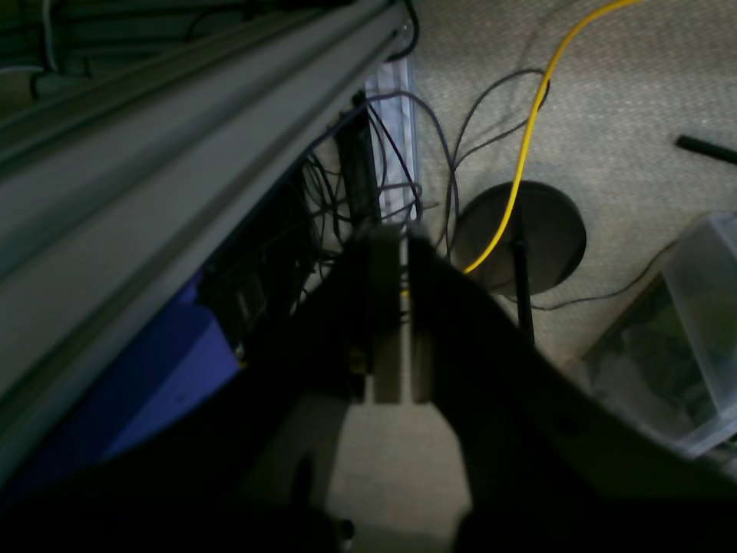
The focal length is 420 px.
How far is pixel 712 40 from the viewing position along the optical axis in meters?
0.48

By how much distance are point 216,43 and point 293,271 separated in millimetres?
528

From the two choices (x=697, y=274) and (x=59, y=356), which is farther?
(x=697, y=274)

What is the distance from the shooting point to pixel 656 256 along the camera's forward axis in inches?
26.15

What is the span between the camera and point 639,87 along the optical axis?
1.733 ft

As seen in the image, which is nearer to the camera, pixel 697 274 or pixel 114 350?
pixel 114 350

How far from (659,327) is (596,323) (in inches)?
6.03

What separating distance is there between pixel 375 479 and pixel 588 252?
904 millimetres

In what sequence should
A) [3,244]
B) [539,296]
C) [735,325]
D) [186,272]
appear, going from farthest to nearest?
1. [539,296]
2. [735,325]
3. [186,272]
4. [3,244]

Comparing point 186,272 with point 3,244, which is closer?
point 3,244

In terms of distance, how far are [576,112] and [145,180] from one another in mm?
586

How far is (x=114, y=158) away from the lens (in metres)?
0.14

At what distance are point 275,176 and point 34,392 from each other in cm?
15.0

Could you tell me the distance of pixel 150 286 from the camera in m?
0.15

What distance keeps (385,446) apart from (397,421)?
0.11 metres

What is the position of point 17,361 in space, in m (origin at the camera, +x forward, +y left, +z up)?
(0.114, 0.089, -0.022)

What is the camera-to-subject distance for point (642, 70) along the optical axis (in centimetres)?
51.6

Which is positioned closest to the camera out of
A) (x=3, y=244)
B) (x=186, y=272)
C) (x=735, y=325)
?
(x=3, y=244)

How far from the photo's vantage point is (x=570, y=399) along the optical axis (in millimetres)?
61

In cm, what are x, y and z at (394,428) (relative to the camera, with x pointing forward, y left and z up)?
(108.3, -6.9, -39.3)

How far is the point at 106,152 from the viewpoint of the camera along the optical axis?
0.14 meters

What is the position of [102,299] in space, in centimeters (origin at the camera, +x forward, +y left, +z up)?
(13.6, 8.2, -0.7)

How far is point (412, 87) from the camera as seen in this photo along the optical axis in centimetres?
59.6
